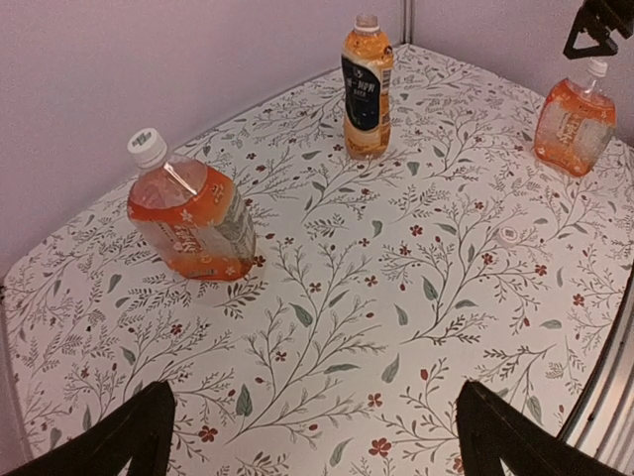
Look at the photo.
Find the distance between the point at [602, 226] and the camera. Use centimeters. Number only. 37.3
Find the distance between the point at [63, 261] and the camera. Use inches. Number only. 17.3
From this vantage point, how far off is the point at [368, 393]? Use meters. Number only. 0.293
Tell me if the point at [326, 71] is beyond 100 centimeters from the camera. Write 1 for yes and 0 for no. 0
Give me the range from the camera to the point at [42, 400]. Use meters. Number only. 0.297
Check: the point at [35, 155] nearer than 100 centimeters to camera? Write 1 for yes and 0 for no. 1
